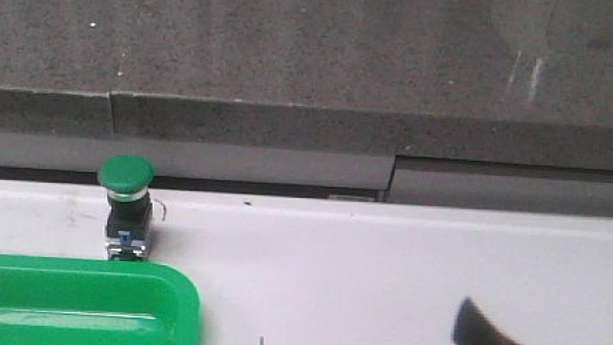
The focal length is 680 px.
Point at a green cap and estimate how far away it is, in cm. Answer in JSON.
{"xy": [127, 173], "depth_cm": 46.8}
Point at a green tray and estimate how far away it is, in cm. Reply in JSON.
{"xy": [99, 336], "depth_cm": 45.1}
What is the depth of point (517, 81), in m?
0.543
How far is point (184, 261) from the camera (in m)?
0.509
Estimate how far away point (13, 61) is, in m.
0.540
